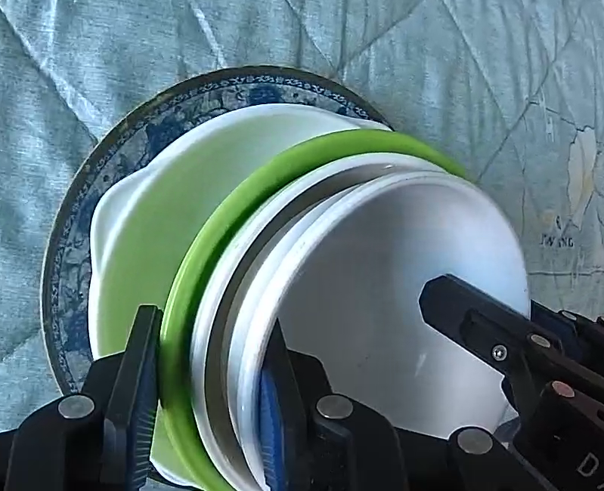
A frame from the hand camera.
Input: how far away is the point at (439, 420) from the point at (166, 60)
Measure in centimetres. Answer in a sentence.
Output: The segment joining the point at (166, 60) and the point at (439, 420) has a length of 16 centimetres.
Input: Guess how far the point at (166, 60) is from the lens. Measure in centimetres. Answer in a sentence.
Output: The camera is separated from the point at (166, 60) by 16 centimetres.
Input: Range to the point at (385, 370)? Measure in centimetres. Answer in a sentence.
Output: The distance from the camera to the point at (385, 370) is 16 centimetres.
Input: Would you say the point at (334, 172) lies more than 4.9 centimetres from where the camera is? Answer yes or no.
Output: yes
